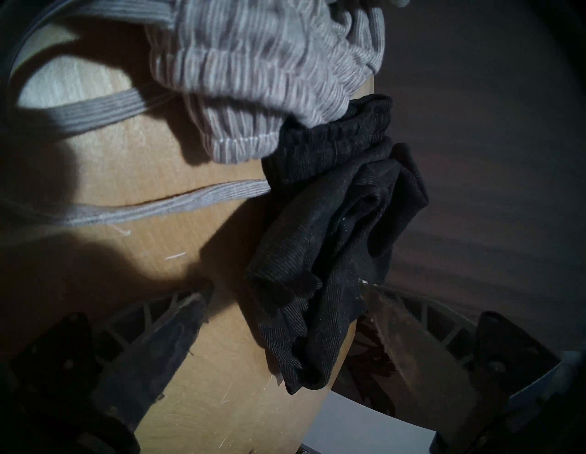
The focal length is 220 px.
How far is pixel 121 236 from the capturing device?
0.075m

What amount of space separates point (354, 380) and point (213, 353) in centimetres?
120.9

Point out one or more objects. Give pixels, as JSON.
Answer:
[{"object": "flat pale cord", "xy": [178, 202]}]

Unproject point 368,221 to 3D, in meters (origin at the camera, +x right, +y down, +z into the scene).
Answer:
(0.053, -0.002, 0.145)

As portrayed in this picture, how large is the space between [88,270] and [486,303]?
4.461 ft

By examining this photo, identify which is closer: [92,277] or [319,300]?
[92,277]

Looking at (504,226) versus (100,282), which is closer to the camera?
(100,282)

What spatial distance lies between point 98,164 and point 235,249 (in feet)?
0.267

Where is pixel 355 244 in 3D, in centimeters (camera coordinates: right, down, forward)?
(4.6, 1.3, 14.9)

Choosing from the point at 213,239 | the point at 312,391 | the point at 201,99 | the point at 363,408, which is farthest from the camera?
the point at 363,408

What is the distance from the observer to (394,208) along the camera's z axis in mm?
201

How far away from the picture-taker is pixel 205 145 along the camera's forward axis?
77mm

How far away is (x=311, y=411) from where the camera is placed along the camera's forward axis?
0.439m

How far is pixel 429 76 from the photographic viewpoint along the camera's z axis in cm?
60.2

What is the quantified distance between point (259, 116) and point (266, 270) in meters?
0.055

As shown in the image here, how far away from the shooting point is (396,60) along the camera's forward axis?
62.6 centimetres

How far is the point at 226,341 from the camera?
0.457ft

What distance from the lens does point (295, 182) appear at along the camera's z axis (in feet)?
0.422
